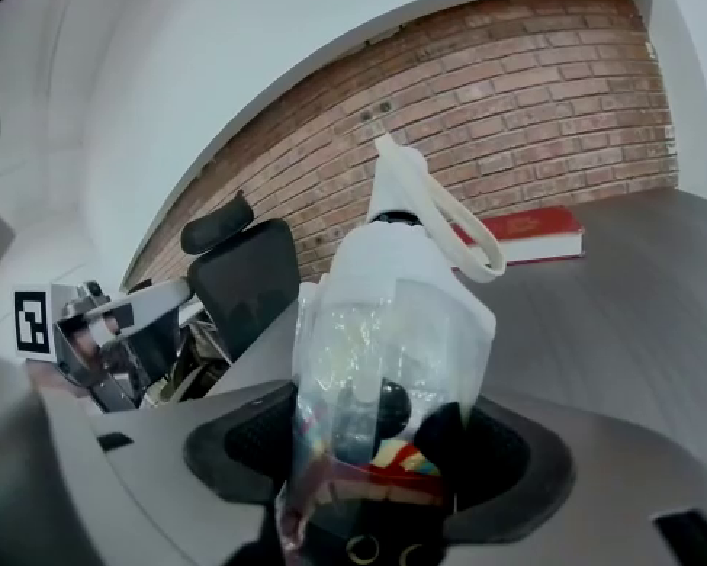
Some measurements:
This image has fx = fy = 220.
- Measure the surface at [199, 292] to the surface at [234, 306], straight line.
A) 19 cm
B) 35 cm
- A) 19 cm
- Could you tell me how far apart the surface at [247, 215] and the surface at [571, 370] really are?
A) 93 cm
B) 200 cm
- A) 93 cm
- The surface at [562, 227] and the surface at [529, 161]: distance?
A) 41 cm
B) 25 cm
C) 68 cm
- A) 41 cm
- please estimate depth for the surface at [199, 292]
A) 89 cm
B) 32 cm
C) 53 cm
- A) 89 cm
